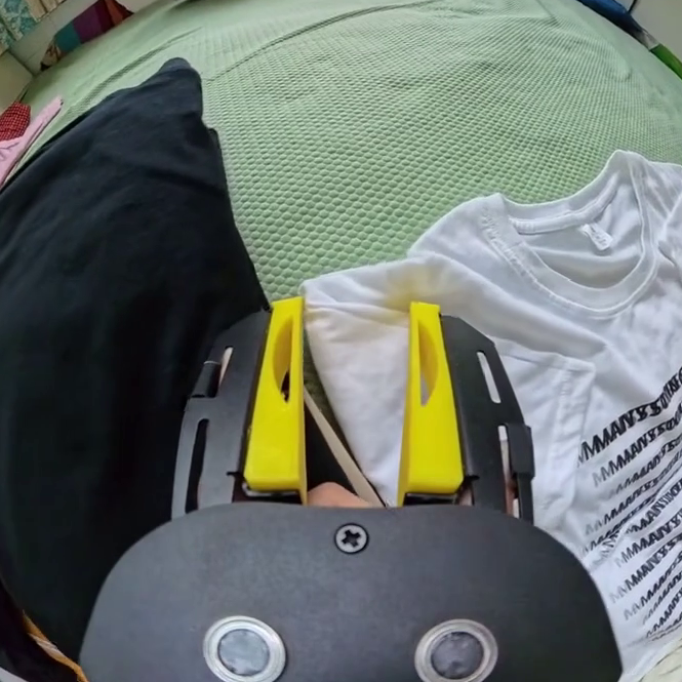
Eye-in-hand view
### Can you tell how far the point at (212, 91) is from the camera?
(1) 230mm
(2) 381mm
(1) 230mm

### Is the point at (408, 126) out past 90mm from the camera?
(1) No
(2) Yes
(2) Yes

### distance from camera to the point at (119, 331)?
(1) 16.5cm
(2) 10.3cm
(2) 10.3cm

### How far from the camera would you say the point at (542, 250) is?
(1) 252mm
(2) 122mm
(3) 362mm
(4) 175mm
(4) 175mm

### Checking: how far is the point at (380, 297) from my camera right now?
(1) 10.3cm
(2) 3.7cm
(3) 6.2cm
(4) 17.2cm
(4) 17.2cm

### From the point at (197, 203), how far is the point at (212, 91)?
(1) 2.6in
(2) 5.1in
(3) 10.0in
(3) 10.0in

